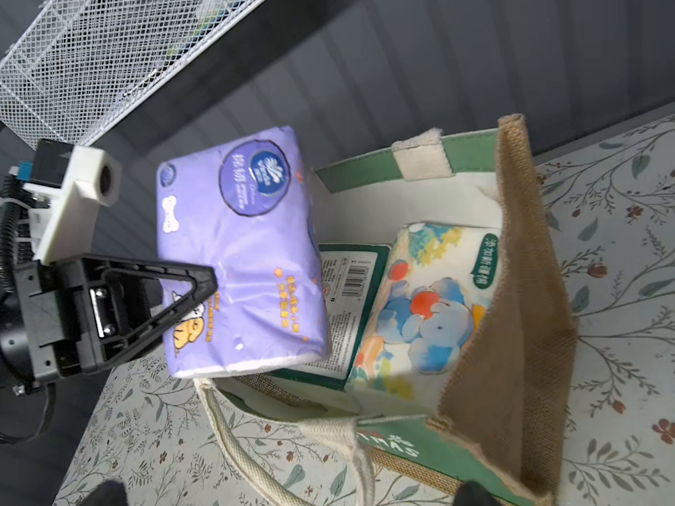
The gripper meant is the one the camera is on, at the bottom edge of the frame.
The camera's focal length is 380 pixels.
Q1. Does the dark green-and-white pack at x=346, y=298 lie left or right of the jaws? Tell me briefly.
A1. Right, no doubt.

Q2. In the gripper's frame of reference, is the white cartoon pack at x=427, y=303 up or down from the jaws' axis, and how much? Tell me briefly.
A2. It's 4.4 cm down in the gripper's frame.

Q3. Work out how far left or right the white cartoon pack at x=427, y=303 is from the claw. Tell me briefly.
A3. Approximately 9.3 cm right.

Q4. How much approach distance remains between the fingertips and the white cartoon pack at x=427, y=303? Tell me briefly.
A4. About 17.5 cm.

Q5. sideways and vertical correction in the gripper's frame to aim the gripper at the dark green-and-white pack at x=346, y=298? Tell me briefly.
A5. It's 4.5 cm right and 7.8 cm down.

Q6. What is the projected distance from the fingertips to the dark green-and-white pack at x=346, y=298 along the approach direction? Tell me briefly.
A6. Approx. 24.5 cm.

